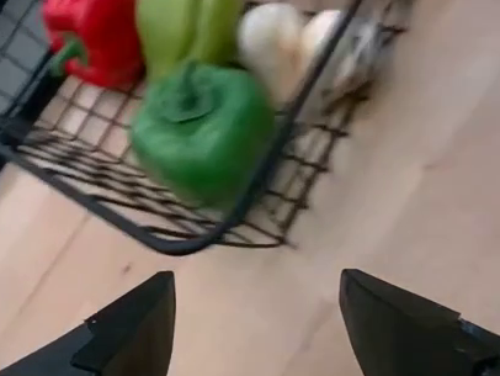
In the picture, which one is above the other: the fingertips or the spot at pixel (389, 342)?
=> the fingertips
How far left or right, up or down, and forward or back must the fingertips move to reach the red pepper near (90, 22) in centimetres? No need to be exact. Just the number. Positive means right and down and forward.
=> (-10, -9, 20)
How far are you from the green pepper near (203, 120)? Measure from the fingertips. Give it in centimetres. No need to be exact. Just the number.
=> 11
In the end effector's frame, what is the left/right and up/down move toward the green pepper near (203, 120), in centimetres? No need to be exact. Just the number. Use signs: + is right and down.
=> (-2, -4)
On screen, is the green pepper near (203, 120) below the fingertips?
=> no
